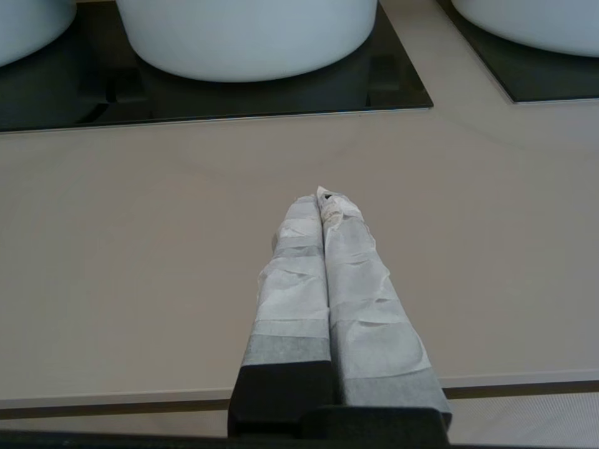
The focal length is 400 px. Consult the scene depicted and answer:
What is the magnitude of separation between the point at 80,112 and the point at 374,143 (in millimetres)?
298

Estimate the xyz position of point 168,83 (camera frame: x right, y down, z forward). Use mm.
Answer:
(-143, -155, 436)

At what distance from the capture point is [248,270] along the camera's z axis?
27.6cm

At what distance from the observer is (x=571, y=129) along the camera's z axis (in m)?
0.370

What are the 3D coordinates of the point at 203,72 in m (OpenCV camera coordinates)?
(-0.101, -0.160, 0.418)

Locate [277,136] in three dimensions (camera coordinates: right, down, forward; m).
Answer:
(-0.021, -0.081, 0.372)

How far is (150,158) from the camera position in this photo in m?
0.355

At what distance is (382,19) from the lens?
52.4 cm

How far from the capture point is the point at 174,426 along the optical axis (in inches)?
8.40

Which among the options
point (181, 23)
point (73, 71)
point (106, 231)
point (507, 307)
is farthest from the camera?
point (73, 71)

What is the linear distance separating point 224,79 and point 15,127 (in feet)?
0.702

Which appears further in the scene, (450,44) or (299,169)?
(450,44)

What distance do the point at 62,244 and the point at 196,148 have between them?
0.137 m

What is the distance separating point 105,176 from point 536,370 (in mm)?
345

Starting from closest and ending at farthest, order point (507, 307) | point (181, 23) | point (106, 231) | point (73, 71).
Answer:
point (507, 307) → point (106, 231) → point (181, 23) → point (73, 71)

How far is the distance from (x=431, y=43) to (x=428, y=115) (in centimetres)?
14.8

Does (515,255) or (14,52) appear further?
(14,52)

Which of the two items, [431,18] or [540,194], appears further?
[431,18]

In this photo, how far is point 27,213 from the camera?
1.033 ft

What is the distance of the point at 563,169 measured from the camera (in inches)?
13.27

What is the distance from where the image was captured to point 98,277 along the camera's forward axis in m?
0.274

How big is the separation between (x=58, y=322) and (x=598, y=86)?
1.709ft

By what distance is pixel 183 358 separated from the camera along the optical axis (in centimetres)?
23.6
